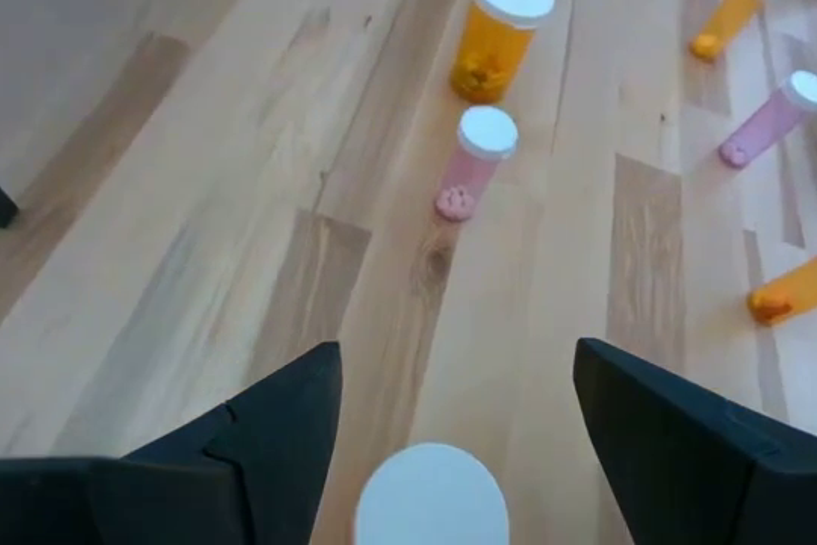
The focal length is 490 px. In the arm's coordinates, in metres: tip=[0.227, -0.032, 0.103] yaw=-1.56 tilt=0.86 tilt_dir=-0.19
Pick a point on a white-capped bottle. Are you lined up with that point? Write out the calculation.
White-capped bottle: at (431, 492)
Where the gripper would land if lowered vertically: (376, 446)
Error right in the picture ≈ 0.007 m
Error up in the picture ≈ -0.023 m
Picture right, in the arm's axes = (cos(yaw), sin(yaw)) = (cos(-1.56), sin(-1.56)) = (0.011, -1.000)
Picture up, in the arm's axes = (-sin(yaw), cos(yaw)) = (1.000, 0.011)
Move = error right × picture right + error up × picture up = 0.007 × (0.011, -1.000) + (-0.023) × (1.000, 0.011) = (-0.023, -0.007) m
Target = tip + move = (0.227, -0.032) + (-0.023, -0.007) = (0.204, -0.039) m
Distance to move = √((-0.023)² + (-0.007)²) = 0.024 m
Lined up (within 0.02 m)? 0.024 ≥ 0.02, so no
